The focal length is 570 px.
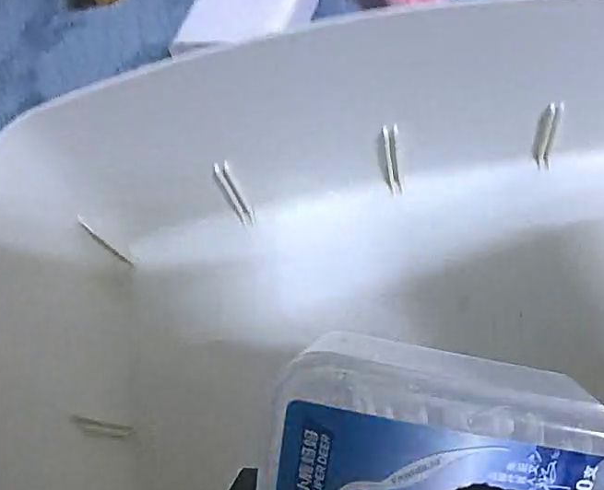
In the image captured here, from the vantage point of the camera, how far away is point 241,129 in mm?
178

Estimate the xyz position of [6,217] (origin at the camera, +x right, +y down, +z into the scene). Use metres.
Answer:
(-0.092, -0.011, 0.160)

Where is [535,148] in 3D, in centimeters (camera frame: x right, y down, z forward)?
(8.6, -3.9, 20.1)

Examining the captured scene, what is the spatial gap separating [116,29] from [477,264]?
0.768ft

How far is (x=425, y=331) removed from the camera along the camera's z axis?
0.627 ft

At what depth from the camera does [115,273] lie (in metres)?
0.219

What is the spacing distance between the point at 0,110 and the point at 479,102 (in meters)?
0.262

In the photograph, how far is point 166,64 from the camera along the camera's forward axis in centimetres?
14.9

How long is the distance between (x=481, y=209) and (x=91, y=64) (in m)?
0.218

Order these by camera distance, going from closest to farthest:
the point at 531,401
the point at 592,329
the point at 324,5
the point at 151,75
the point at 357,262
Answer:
the point at 531,401, the point at 151,75, the point at 592,329, the point at 357,262, the point at 324,5

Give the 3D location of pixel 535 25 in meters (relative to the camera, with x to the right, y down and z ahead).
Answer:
(0.063, -0.065, 0.144)

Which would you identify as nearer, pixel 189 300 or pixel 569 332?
pixel 569 332

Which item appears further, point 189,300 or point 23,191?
point 189,300

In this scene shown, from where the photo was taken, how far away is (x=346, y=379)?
0.080 meters

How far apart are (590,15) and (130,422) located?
206mm

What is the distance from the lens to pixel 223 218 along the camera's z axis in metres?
0.221

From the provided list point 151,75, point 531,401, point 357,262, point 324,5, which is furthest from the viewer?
point 324,5

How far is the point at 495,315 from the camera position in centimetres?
18.8

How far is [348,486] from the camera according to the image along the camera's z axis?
0.079 m

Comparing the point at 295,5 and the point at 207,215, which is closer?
the point at 207,215

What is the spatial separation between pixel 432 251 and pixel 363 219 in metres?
0.028

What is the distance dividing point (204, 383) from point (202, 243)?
0.055m

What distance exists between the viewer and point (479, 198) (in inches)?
8.12
